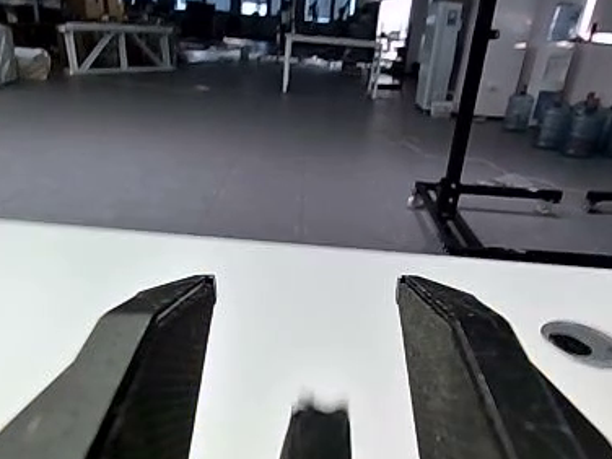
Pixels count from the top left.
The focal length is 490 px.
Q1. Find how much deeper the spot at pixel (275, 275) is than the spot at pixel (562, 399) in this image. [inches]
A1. About 14.2in

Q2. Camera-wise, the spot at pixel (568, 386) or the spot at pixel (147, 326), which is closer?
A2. The spot at pixel (147, 326)

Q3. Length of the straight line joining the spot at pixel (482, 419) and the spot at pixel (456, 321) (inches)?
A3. About 0.7in

